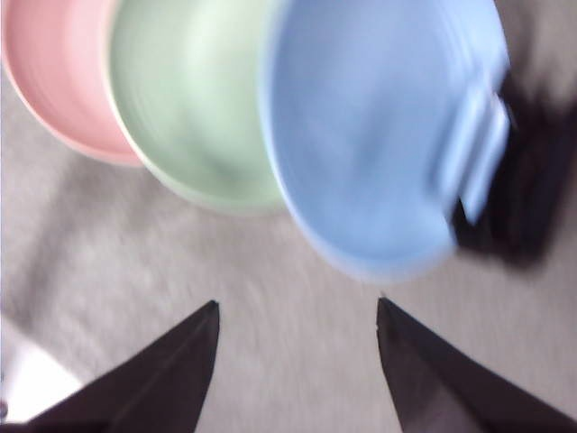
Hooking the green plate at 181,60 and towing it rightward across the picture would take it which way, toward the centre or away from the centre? toward the centre
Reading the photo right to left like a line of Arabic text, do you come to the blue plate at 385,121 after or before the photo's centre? before
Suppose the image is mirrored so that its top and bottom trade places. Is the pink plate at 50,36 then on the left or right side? left
